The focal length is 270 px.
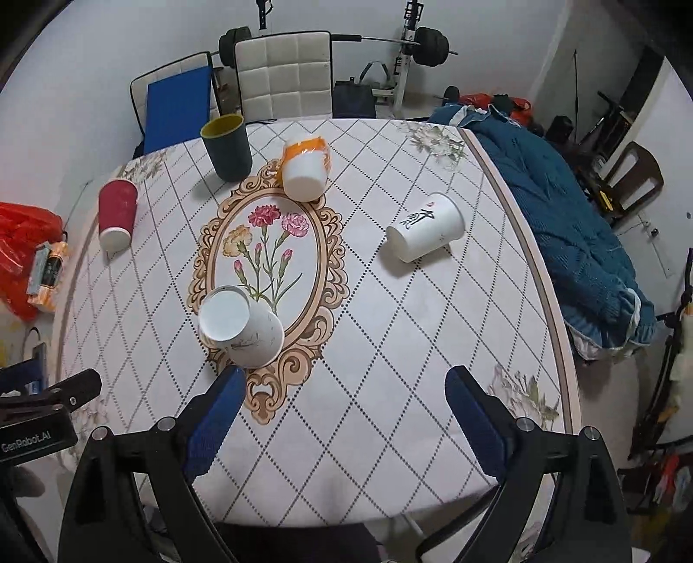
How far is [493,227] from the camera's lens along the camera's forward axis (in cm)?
39.8

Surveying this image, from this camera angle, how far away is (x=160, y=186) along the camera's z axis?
41.3cm

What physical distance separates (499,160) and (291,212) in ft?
4.055

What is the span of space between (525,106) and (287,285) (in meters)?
2.566

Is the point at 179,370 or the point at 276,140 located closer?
the point at 179,370

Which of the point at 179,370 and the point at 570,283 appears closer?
the point at 179,370

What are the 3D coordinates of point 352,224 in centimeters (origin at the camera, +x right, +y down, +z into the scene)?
(1.1, -10.1, 38.2)

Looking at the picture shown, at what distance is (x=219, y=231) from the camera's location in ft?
1.213

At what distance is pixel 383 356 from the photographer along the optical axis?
0.308 meters

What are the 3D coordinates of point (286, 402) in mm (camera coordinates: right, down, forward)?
(-67, 124, 282)

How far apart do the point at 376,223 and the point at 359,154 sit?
16.9cm

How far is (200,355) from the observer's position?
29.5 centimetres

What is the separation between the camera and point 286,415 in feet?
0.905

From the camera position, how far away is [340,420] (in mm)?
277

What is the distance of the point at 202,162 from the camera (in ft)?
1.437

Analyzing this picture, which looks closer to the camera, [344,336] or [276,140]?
[344,336]

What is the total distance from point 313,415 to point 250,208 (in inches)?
12.40

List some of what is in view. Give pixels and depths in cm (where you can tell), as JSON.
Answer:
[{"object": "dark green cup", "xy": [228, 146], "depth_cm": 32.7}, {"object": "orange-banded cup", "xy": [305, 167], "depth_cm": 33.3}, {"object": "floral medallion", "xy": [269, 260], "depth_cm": 35.2}, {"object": "white chair", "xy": [283, 74], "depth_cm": 74.7}, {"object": "white sprig-print cup", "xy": [240, 325]}, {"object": "red paper cup", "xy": [115, 214]}]
